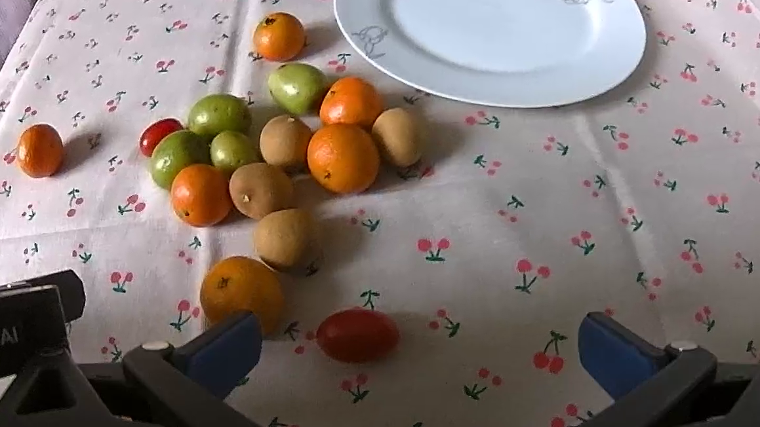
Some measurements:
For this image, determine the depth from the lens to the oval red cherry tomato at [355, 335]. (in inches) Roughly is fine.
7 inches

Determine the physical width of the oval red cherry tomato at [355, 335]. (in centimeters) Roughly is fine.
2 centimeters

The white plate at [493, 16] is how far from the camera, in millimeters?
300 millimeters

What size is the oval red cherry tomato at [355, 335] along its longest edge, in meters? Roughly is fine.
0.03 meters

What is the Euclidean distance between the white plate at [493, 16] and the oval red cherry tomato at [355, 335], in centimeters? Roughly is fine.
22 centimeters

